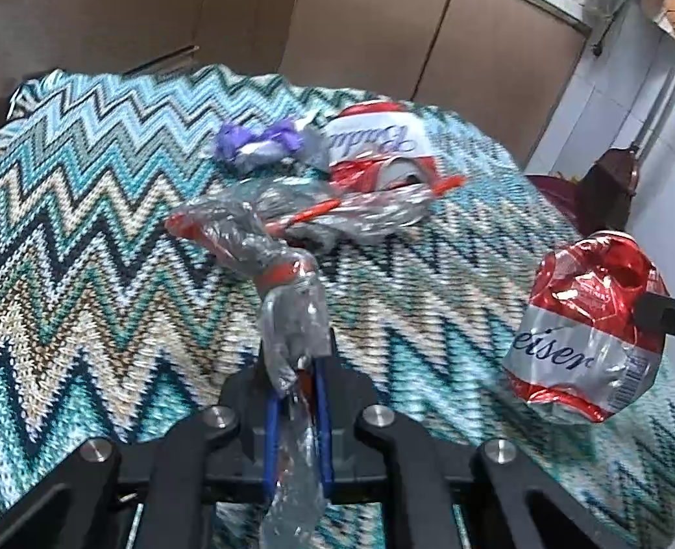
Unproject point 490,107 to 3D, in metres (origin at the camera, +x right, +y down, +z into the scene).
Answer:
(0.503, -0.516, 1.128)

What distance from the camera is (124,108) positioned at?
1.023 ft

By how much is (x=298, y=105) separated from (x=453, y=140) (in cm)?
20.8

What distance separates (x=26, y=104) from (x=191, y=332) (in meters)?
0.30

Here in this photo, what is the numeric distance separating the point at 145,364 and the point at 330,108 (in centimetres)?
36.5

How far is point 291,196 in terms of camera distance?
0.891 ft

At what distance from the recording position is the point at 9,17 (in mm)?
224

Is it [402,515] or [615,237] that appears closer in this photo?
[402,515]

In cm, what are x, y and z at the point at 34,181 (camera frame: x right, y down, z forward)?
(-21.1, -6.0, 21.4)

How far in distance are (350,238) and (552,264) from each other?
0.433 feet

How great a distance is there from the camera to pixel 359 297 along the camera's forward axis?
0.802 ft

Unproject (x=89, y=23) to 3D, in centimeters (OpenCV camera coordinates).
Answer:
(-29.6, -29.9, 34.2)

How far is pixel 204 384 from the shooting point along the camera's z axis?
0.17 m

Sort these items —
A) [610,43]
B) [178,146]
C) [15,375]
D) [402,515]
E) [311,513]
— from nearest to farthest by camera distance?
[402,515]
[311,513]
[15,375]
[178,146]
[610,43]

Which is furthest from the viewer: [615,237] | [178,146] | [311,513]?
[178,146]

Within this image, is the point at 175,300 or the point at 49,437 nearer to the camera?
the point at 49,437

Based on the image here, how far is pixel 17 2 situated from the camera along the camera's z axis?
222 mm

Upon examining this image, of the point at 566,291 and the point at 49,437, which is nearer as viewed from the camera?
the point at 49,437

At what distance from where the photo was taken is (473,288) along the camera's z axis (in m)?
0.29

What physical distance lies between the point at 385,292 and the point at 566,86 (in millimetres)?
1191

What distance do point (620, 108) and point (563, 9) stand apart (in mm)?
336

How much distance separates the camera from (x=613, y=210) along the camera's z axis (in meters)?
0.70

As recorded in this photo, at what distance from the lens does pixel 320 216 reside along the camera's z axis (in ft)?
0.83
